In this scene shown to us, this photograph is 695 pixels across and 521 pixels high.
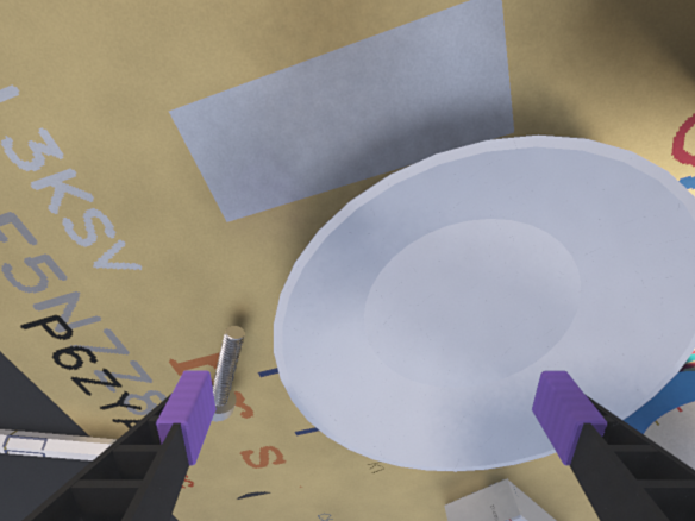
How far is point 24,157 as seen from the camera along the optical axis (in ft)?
0.416

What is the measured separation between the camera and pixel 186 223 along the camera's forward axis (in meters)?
0.141

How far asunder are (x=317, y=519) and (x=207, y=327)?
160 millimetres

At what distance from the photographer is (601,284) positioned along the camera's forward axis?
15.1 cm

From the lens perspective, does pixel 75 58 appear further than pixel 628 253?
No

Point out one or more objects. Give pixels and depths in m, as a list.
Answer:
- box [503, 520]: 0.215 m
- pencil [31, 443]: 0.191 m
- bolt [226, 372]: 0.164 m
- plate [494, 299]: 0.157 m

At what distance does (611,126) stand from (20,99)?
7.03 inches

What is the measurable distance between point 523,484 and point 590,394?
97 mm

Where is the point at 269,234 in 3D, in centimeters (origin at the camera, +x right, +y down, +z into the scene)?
(-2.8, -0.9, 14.4)

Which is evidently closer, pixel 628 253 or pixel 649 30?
pixel 649 30

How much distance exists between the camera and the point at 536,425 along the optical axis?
0.178m

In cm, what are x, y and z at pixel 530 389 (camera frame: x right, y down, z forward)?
(7.9, 5.6, 17.8)

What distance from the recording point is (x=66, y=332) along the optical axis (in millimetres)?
165

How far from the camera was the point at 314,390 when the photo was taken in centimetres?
15.9

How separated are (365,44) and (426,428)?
0.508 feet

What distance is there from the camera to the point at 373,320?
6.33 inches

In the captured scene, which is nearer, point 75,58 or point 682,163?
point 75,58

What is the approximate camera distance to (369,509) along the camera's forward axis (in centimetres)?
24.4
